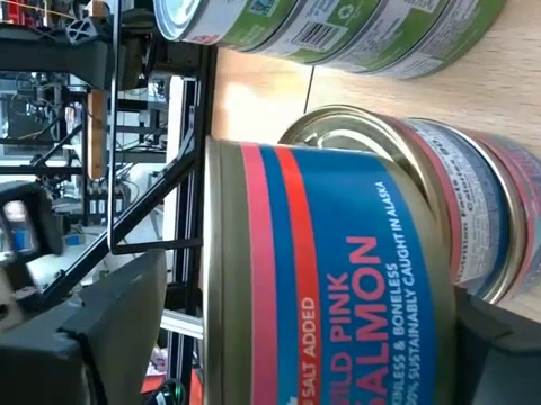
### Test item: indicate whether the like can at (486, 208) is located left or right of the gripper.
Right, that's it.

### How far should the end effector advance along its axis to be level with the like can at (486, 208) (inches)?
Still 0.4 inches.

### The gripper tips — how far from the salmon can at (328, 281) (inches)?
Estimated at 1.7 inches.

